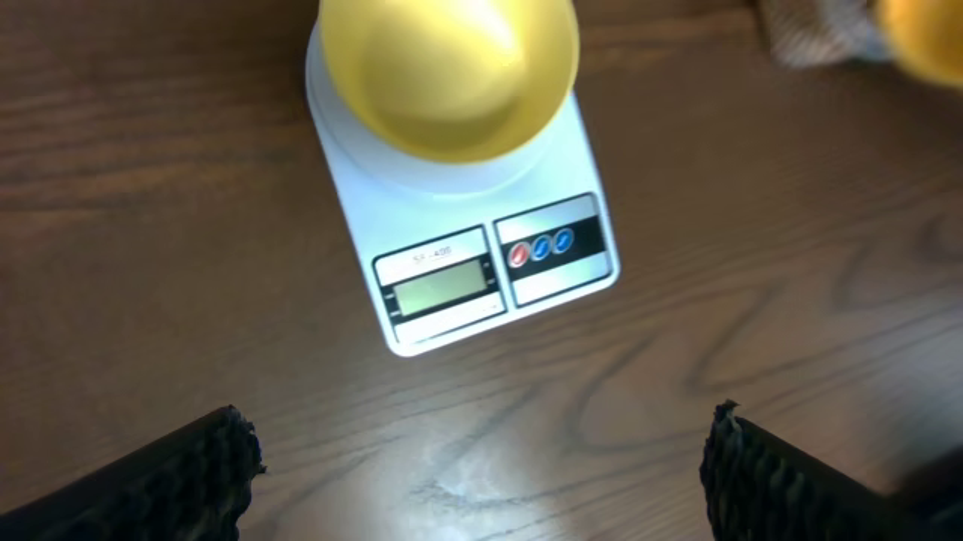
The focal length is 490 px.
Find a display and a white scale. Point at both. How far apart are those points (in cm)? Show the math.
Display: at (449, 284), depth: about 28.6 cm
White scale: at (483, 238), depth: about 28.8 cm
Gap across the image: about 3.4 cm
Depth gap = 28.8 - 28.6 = 0.2 cm
Distance = sqrt(gap across the image^2 + depth gap^2) = sqrt(3.4^2 + 0.2^2) = 3.4 cm
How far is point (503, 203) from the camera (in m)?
0.289
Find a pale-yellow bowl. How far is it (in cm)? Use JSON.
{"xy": [453, 68], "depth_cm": 26.6}
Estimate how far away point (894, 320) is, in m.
0.380
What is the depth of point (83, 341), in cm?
26.0
